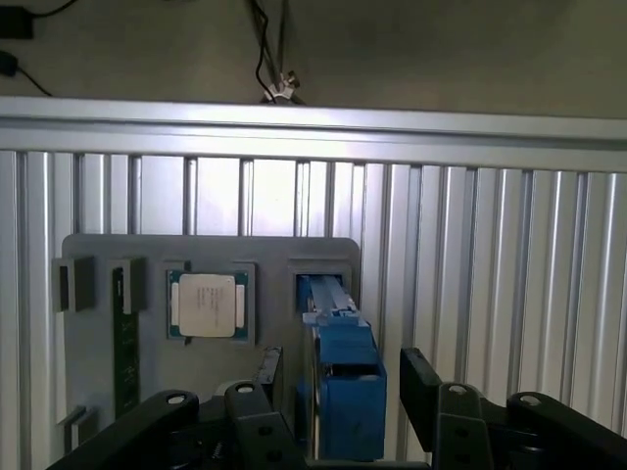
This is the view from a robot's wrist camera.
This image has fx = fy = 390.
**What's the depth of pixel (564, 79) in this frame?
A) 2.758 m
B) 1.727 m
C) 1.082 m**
C)

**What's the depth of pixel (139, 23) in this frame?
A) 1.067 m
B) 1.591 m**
A)

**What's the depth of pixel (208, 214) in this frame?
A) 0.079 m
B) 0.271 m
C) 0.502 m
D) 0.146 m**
B)

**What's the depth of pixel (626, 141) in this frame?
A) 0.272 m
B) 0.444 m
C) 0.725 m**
A)

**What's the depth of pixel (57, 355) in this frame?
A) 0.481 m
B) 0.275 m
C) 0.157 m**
B)

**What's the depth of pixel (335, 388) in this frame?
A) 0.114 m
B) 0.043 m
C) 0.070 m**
A)

